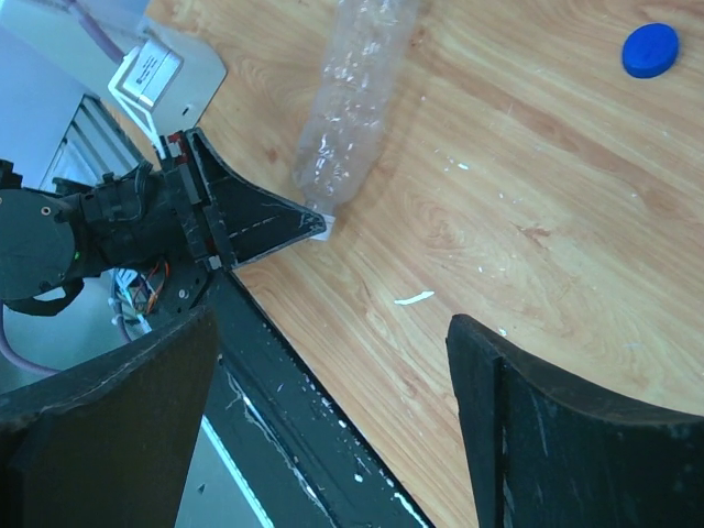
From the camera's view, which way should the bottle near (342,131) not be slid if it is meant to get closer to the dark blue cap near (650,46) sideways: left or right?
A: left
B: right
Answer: A
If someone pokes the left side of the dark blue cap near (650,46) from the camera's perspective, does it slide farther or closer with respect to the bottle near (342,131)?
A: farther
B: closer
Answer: A
